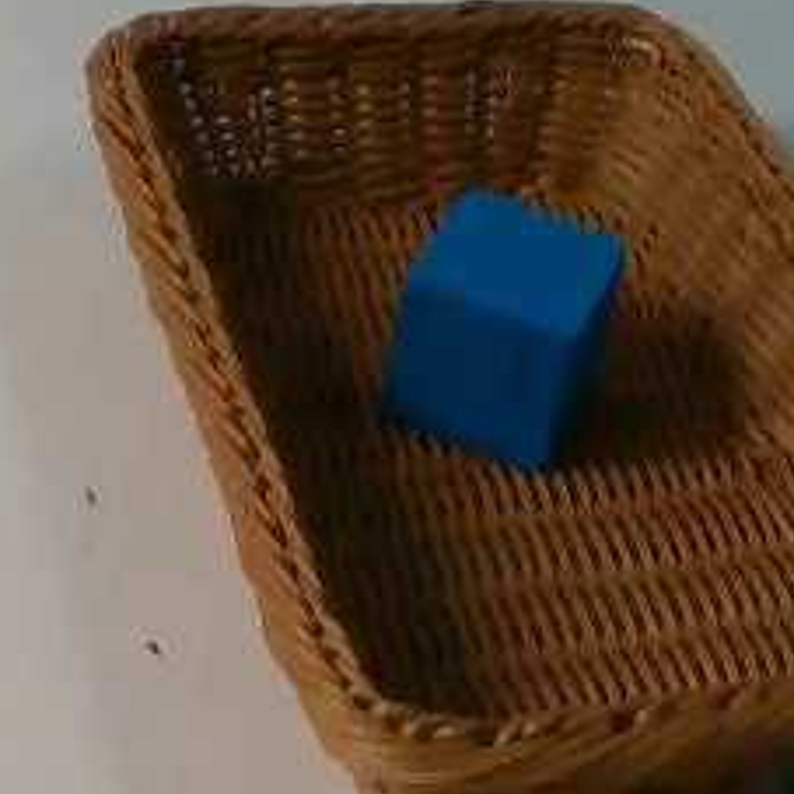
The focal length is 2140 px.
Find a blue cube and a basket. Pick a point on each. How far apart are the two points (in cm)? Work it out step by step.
Blue cube: pixel (501, 320), depth ≈ 56.1 cm
Basket: pixel (568, 410), depth ≈ 58.1 cm
Gap across the image ≈ 3.0 cm
Depth gap = 58.1 - 56.1 = 2.0 cm
Total distance = √(gap across the image² + depth gap²) = √(3.0² + 2.0²) = 3.6 cm
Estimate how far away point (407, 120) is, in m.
0.674
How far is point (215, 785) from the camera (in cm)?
50.4
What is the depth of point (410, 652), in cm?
53.4
